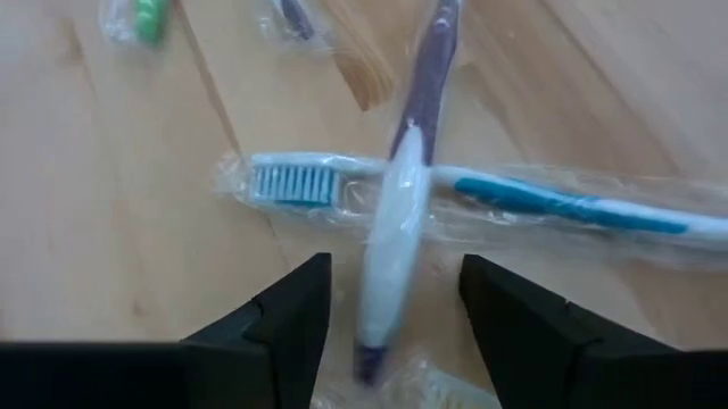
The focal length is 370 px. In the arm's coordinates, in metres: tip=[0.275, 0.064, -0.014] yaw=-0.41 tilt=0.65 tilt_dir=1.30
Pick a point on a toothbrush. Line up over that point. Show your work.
Toothbrush: pixel (390, 257)
Where the gripper would land: (399, 268)
Offset right in the image: about -0.003 m
Offset up in the image: about 0.002 m
Image right, in the arm's axes = (cos(yaw), sin(yaw)) = (cos(-0.41), sin(-0.41)) = (0.917, -0.399)
Image up, in the arm's axes = (-sin(yaw), cos(yaw)) = (0.399, 0.917)
Move = offset right * image right + offset up * image up = -0.003 * (0.917, -0.399) + 0.002 * (0.399, 0.917) = (-0.002, 0.003) m
Target = tip + move = (0.275, 0.064) + (-0.002, 0.003) = (0.273, 0.067) m
Length of the move = sqrt((-0.002)^2 + 0.003^2) = 0.004 m
Lined up already (within 0.02 m)? 0.004 < 0.02, so yes
